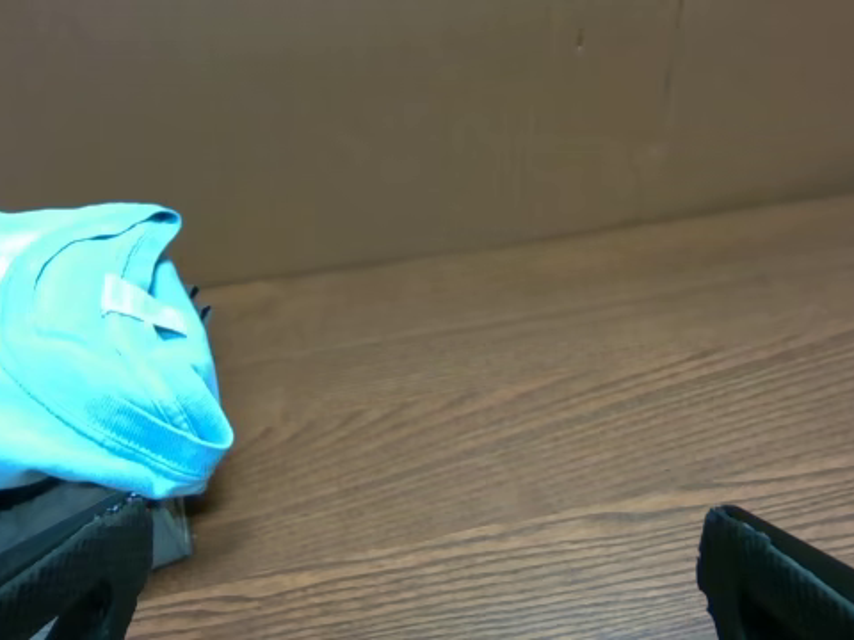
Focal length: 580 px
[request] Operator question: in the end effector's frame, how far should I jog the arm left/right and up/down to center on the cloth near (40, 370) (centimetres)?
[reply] Left by 17.5cm / down by 6.1cm.
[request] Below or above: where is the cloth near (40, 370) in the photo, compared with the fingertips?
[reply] Above.
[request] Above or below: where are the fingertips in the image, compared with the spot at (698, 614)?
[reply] Above.
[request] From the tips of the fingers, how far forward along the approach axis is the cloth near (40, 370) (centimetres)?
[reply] Roughly 15.0cm.
